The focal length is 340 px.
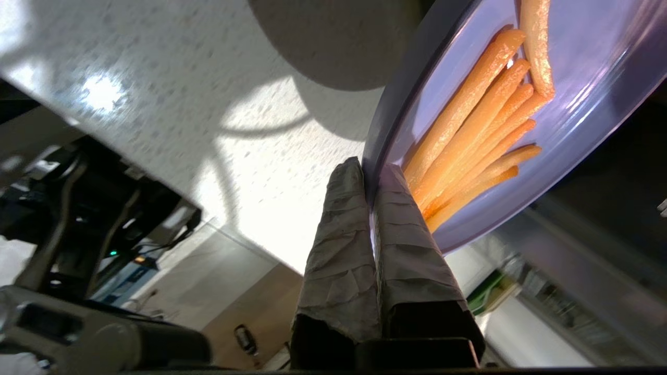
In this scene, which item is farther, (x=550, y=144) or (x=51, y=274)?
(x=51, y=274)

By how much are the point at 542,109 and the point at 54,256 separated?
903mm

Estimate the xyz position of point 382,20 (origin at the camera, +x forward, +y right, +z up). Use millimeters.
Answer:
(210, 30, 108)

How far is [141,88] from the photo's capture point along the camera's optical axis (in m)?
0.150

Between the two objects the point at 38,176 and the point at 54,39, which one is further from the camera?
the point at 38,176

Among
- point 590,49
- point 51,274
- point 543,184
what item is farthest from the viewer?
point 51,274

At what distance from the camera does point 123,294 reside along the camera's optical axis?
94.1cm

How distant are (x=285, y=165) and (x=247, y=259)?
1.394 metres

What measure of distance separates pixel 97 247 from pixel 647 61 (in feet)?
3.245

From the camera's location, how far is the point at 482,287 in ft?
3.357

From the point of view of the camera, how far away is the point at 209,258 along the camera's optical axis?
1410 mm

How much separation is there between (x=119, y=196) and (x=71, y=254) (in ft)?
0.546

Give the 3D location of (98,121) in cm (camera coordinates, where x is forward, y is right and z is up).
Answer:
(14.7, -10.3, 3.1)

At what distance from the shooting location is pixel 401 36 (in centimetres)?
22.7

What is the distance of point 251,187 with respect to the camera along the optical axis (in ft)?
0.770

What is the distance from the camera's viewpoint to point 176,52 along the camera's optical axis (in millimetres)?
150

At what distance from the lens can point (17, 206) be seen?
80.0 centimetres

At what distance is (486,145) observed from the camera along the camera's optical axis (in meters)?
0.175

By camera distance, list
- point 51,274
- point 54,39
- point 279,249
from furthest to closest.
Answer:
point 51,274, point 279,249, point 54,39

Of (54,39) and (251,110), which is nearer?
(54,39)

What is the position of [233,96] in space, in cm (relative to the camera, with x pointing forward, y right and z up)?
(18.2, -5.4, 5.2)

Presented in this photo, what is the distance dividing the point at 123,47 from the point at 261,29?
0.063m

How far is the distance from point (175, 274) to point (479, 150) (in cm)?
144.6
